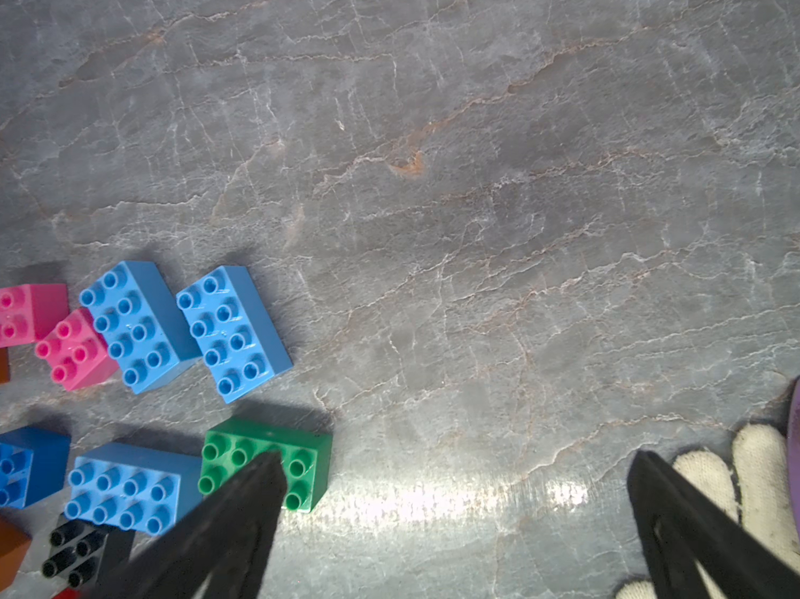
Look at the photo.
Q: Was the camera aimed too far left to have the blue square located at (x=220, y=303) centred?
A: No.
Q: If I widen the canvas only on the side opposite where the green brick located at (x=238, y=439) lies relative to the gripper, do I extend the right or left edge?
A: Right.
Q: Scanning the photo from top to bottom, which of the blue square or the green brick located at (x=238, y=439) would you reach last?
A: The green brick.
Q: In the camera's view, which direction should the gripper travel to get farther from the blue square, right or left?
A: Right.
